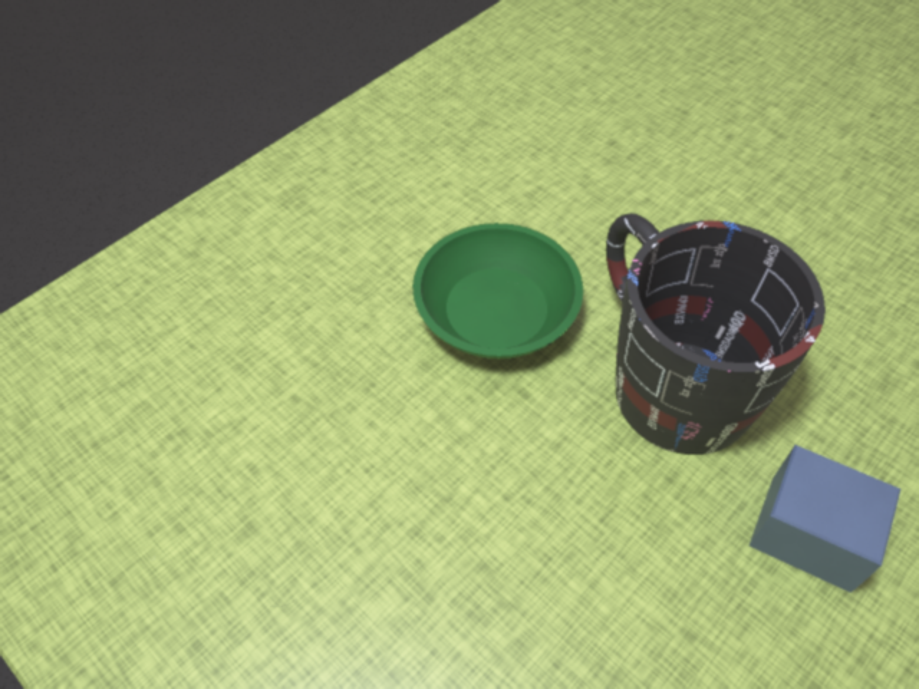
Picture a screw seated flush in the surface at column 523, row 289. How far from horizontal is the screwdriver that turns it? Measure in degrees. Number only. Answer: 90
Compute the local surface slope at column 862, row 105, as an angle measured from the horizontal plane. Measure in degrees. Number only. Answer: 0
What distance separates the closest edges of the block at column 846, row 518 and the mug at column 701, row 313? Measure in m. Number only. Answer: 0.02
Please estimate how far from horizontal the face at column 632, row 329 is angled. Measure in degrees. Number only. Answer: 88
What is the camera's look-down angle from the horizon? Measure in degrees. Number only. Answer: 55
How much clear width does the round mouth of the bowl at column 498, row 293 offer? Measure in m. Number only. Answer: 0.08
